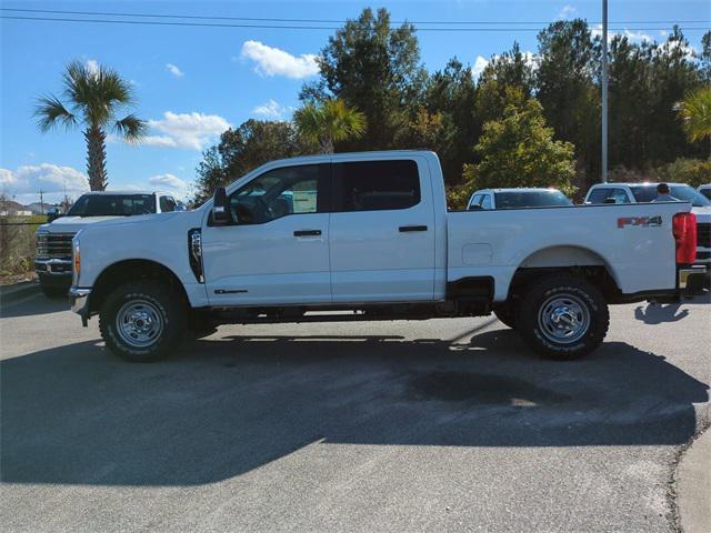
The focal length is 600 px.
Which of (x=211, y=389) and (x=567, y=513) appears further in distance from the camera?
(x=211, y=389)

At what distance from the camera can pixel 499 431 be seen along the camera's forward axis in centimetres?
461

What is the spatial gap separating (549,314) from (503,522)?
11.7 ft

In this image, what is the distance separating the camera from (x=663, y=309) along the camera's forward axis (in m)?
9.77

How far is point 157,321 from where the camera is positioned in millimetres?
6805

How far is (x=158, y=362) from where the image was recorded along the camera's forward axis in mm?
6836

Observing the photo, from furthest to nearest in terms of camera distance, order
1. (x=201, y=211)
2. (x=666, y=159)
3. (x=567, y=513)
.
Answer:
(x=666, y=159), (x=201, y=211), (x=567, y=513)

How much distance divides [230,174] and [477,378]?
36586 millimetres

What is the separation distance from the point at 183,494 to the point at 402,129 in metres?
38.2

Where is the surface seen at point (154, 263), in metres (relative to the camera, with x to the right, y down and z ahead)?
(-2.26, -0.03, 6.75)

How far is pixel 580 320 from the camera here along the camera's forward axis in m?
6.48

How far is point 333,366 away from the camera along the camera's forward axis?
6.52 m

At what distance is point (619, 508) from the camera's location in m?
3.42

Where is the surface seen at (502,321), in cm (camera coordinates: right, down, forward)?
(200, 75, 816)

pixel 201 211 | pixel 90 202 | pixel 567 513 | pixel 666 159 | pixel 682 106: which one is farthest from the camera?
pixel 666 159

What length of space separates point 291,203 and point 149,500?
3611 millimetres

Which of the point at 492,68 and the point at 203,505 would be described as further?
the point at 492,68

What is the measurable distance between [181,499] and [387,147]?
37475mm

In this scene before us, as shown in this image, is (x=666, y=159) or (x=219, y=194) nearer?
(x=219, y=194)

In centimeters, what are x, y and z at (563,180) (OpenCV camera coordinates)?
(771, -319, 2217)

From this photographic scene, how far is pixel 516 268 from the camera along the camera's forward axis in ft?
20.8

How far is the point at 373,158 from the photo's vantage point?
658 centimetres

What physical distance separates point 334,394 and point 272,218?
6.78 ft
